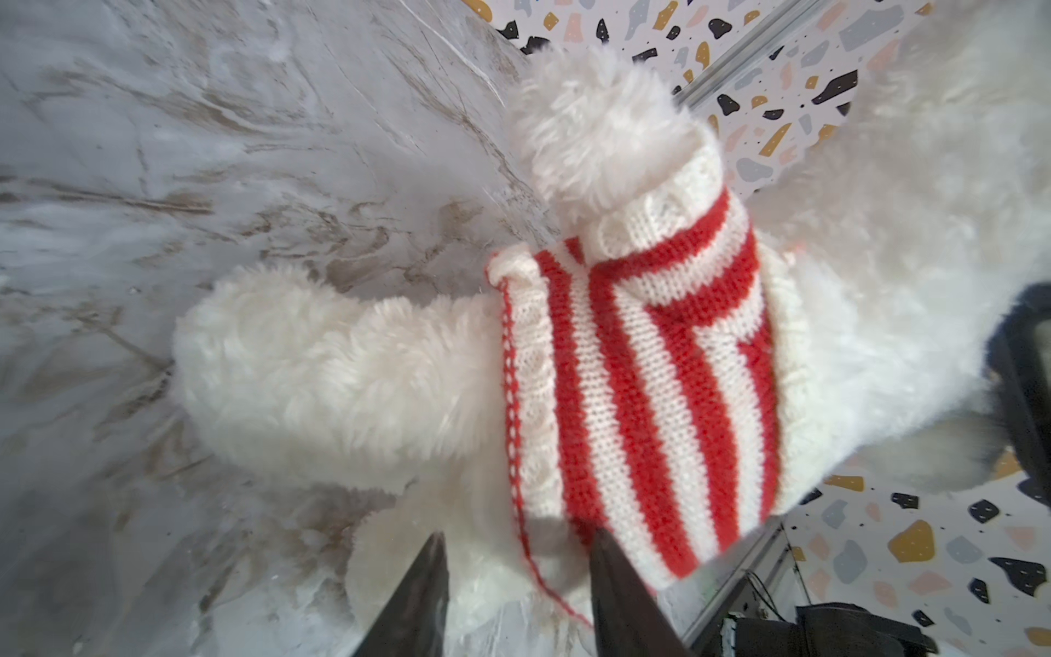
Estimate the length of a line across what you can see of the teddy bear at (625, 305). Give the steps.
Actual span ≈ 13.1 cm
Opposite edges: (595, 49), (659, 589)
Span in the image = √((659 − 595)² + (589 − 49)²) = 544 px
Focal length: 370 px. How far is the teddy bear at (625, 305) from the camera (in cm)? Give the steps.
Depth = focal length × actual span ÷ span in the image = 370 × 13.1 ÷ 544 = 8.9 cm
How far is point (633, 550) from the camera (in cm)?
9.4
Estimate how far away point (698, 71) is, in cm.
68.9
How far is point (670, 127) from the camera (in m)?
0.09
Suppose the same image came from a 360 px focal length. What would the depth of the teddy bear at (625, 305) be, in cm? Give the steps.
Depth = focal length × actual span ÷ span in the image = 360 × 13.1 ÷ 544 = 8.7 cm
